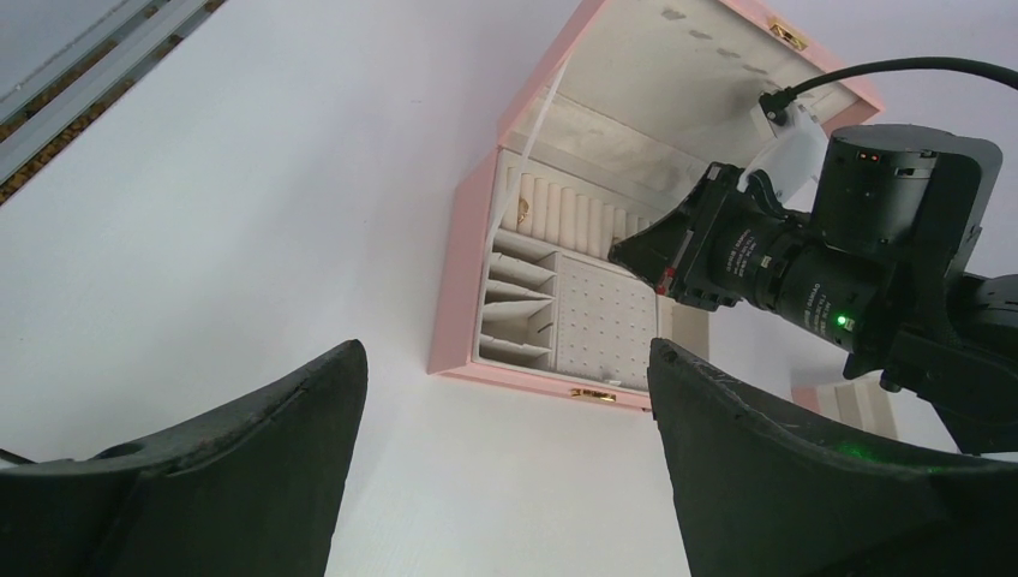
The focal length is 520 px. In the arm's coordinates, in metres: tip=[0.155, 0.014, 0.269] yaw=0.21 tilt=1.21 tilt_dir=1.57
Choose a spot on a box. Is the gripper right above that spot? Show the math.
Box: at (656, 71)
Spot straight below the gripper: (336, 402)
Gap right in the picture ~ 0.163 m
Gap up in the picture ~ 0.218 m
Picture right, in the arm's axes = (cos(yaw), sin(yaw)) = (cos(0.21), sin(0.21)) = (0.978, 0.208)
Picture up, in the arm's axes = (-sin(yaw), cos(yaw)) = (-0.208, 0.978)
Move = gap right * picture right + gap up * picture up = 0.163 * (0.978, 0.208) + 0.218 * (-0.208, 0.978) = (0.114, 0.247) m
Target = tip + move = (0.155, 0.014) + (0.114, 0.247) = (0.269, 0.261) m
Distance to move = sqrt(0.114**2 + 0.247**2) = 0.272 m
Lined up (within 0.02 m)? 0.272 >= 0.02, so no
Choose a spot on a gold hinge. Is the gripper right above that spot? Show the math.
Gold hinge: at (779, 29)
Spot straight below the gripper: (336, 402)
Gap right in the picture ~ 0.199 m
Gap up in the picture ~ 0.214 m
Picture right, in the arm's axes = (cos(yaw), sin(yaw)) = (cos(0.21), sin(0.21)) = (0.978, 0.208)
Picture up, in the arm's axes = (-sin(yaw), cos(yaw)) = (-0.208, 0.978)
Move = gap right * picture right + gap up * picture up = 0.199 * (0.978, 0.208) + 0.214 * (-0.208, 0.978) = (0.150, 0.251) m
Target = tip + move = (0.155, 0.014) + (0.150, 0.251) = (0.305, 0.265) m
Distance to move = sqrt(0.150**2 + 0.251**2) = 0.292 m
Lined up (within 0.02 m)? 0.292 >= 0.02, so no
